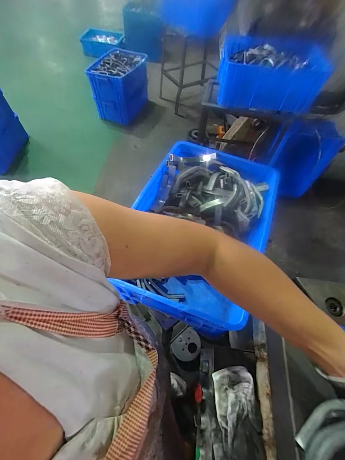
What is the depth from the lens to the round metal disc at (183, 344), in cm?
111.2
